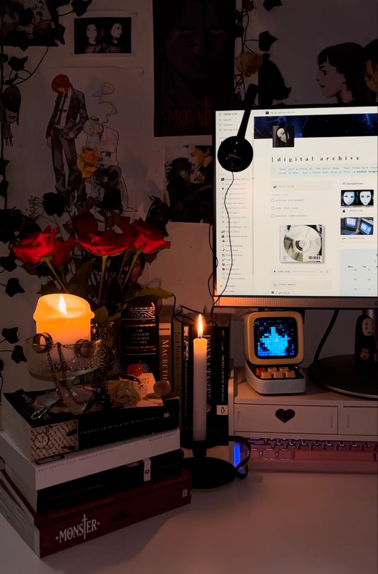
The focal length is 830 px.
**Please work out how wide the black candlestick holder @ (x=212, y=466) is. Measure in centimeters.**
From the image, the width of the black candlestick holder @ (x=212, y=466) is estimated at 8.9 centimeters.

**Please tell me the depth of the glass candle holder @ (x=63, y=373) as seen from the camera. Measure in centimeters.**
The glass candle holder @ (x=63, y=373) is at a depth of 105.4 centimeters.

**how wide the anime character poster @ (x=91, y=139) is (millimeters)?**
The real-world width of the anime character poster @ (x=91, y=139) is close to 191 millimeters.

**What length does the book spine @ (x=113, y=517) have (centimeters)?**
The overall length of the book spine @ (x=113, y=517) works out to 19.6 centimeters.

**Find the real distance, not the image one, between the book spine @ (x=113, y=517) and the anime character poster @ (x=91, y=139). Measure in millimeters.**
The straight-line distance between the book spine @ (x=113, y=517) and the anime character poster @ (x=91, y=139) is 650 millimeters.

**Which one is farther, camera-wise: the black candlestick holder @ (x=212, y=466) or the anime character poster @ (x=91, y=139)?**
Of the black candlestick holder @ (x=212, y=466) and the anime character poster @ (x=91, y=139), the one farther from the camera is the anime character poster.

